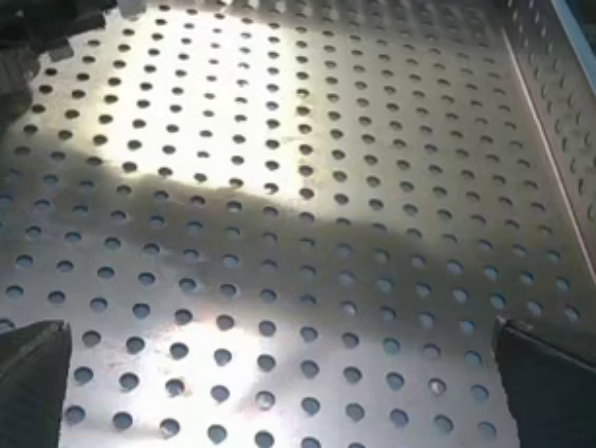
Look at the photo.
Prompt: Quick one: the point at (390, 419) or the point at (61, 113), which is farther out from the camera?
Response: Farther: the point at (61, 113)

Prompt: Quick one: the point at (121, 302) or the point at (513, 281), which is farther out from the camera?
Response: Farther: the point at (513, 281)

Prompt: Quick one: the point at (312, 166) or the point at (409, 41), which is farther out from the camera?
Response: Farther: the point at (409, 41)

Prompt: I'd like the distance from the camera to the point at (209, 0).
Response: 41.5 cm or so.

